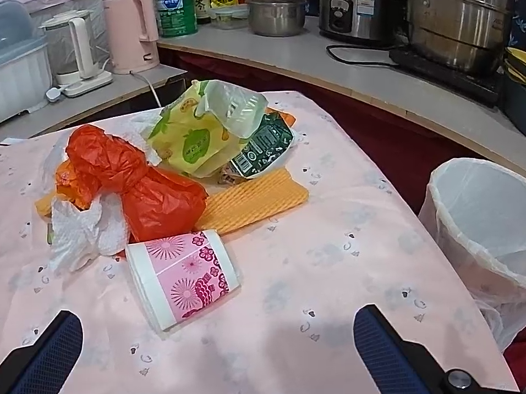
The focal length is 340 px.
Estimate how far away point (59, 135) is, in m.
0.600
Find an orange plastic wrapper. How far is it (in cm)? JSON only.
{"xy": [163, 203], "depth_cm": 31.5}
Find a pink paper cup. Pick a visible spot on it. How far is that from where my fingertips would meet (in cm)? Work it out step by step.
Where the fingertips would meet: at (214, 299), depth ≈ 13.1 cm
Pink paper cup: at (179, 275), depth ≈ 27.7 cm
Ahead = object depth - fingertip depth = 27.7 - 13.1 = 14.6 cm
Right of the fingertips ≈ -3.0 cm
Down from the fingertips ≈ 1.9 cm
Distance = sqrt(ahead^2 + right^2 + down^2) = sqrt(14.6^2 + (-3.0)^2 + 1.9^2) = 15.0 cm
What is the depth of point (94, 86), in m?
0.819
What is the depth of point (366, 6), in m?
0.713
